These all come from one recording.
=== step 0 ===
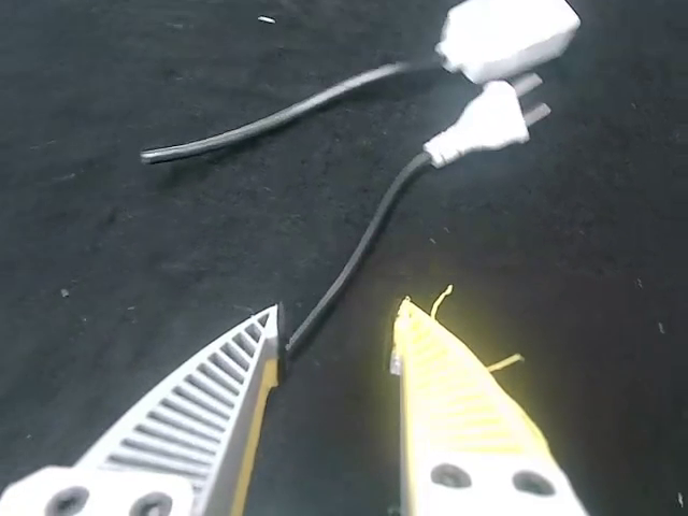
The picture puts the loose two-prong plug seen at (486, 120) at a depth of 187 mm.
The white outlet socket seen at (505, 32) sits 197 mm from the camera.
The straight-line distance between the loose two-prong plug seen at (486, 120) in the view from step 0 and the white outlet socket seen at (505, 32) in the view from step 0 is 41 mm.
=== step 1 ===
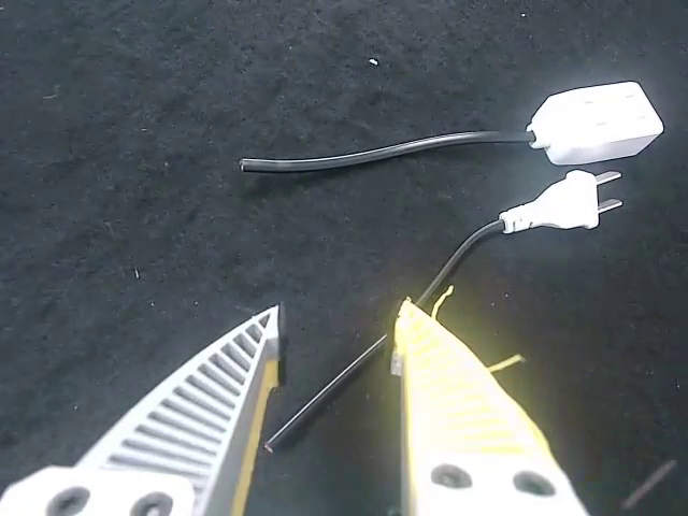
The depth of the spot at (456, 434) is 86 mm.
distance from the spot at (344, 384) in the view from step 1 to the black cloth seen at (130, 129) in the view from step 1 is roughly 127 mm
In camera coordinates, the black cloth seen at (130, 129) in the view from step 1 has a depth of 191 mm.
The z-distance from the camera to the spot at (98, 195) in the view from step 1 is 179 mm.
